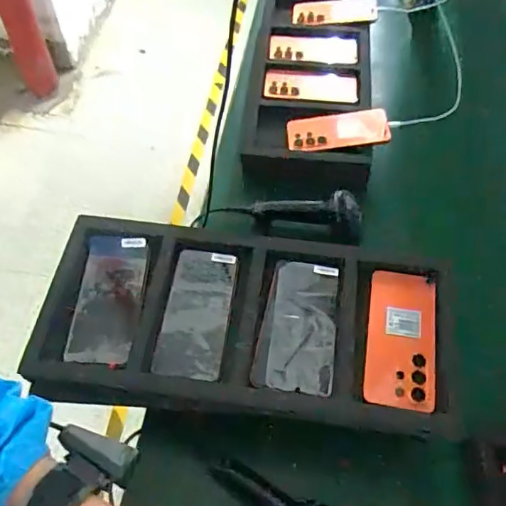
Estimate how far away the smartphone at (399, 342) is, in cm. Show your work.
Edges: (408, 274), (398, 408)
Physical span across the line of sight ≈ 15.9 cm
Apparent span = sqrt((408 - 398)^2 + (408 - 274)^2) = 134 px
Focal length ≈ 520 px
Depth = focal length * physical span / apparent span = 520 * 15.9 / 134 = 61.7 cm
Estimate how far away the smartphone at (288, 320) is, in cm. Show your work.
Edges: (307, 262), (289, 392)
Physical span across the line of sight ≈ 15.5 cm
Apparent span = sqrt((307 - 289)^2 + (392 - 262)^2) = 131 px
Depth = focal length * physical span / apparent span = 520 * 15.5 / 131 = 61.5 cm
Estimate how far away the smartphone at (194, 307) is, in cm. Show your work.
Edges: (204, 250), (182, 377)
Physical span across the line of sight ≈ 15.5 cm
Apparent span = sqrt((204 - 182)^2 + (377 - 250)^2) = 129 px
Depth = focal length * physical span / apparent span = 520 * 15.5 / 129 = 62.5 cm
